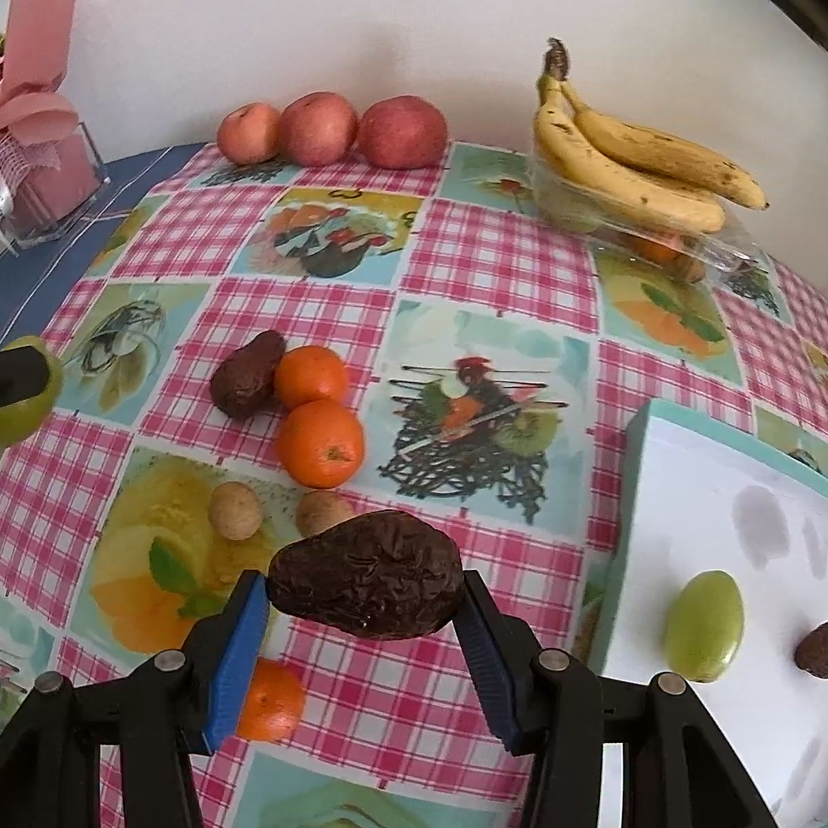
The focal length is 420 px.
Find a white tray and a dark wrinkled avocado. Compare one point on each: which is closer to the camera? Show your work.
White tray: pixel (710, 497), depth ≈ 16.7 cm
Dark wrinkled avocado: pixel (379, 575), depth ≈ 9.8 cm
Compare the depths: 9.8 < 16.7
Answer: dark wrinkled avocado
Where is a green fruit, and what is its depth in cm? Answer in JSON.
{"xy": [692, 621], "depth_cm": 12.6}
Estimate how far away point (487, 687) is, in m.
0.079
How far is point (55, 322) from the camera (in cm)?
27.3
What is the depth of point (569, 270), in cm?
22.8
